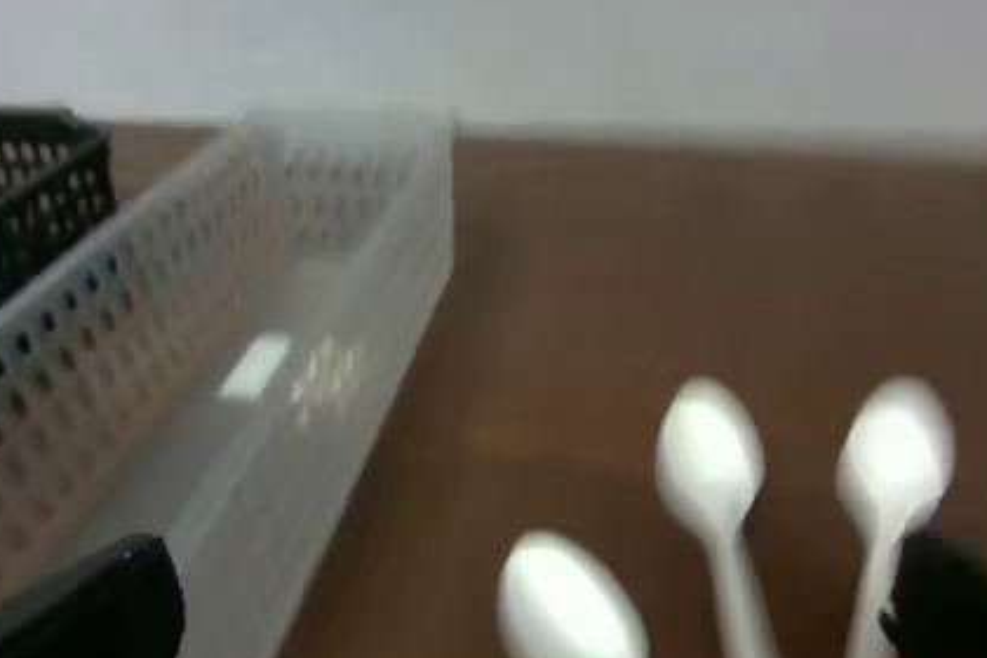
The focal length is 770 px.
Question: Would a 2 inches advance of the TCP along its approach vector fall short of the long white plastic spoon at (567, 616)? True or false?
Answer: true

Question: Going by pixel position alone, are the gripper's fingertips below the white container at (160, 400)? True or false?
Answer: true

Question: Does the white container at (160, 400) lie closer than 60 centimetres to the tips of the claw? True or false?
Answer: true

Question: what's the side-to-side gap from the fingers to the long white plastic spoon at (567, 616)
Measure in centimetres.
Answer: right by 1.4 centimetres

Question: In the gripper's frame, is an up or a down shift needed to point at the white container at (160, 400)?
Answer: down

